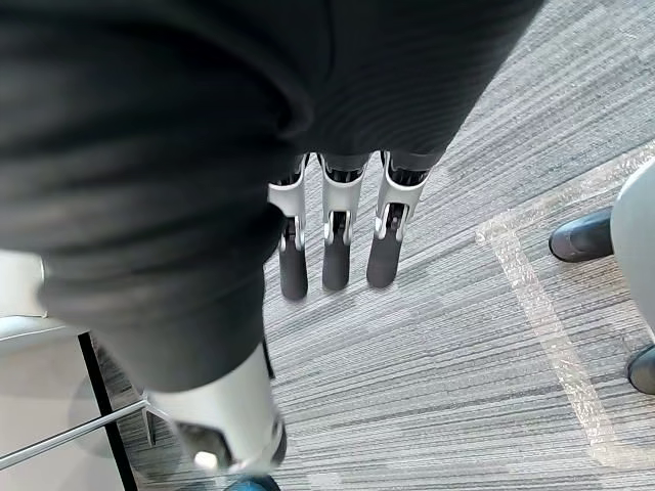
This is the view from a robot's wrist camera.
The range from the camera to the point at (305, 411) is 0.805 m.
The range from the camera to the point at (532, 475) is 0.526 m.
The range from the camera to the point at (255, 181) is 0.052 m.
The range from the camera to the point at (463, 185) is 0.539 m.
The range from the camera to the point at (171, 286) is 0.048 m.
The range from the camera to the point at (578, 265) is 0.466 m.
